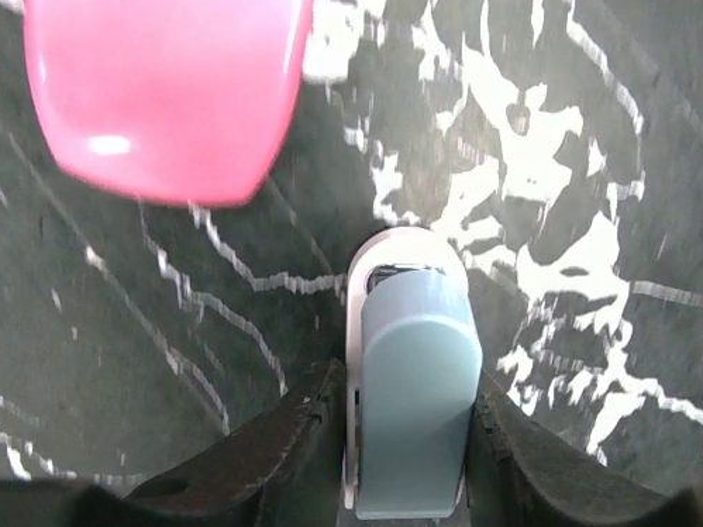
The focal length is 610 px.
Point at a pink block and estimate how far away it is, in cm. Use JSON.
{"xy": [164, 38], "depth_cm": 9.7}
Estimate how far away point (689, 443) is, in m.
0.193
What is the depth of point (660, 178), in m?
0.152
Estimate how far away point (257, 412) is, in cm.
15.2
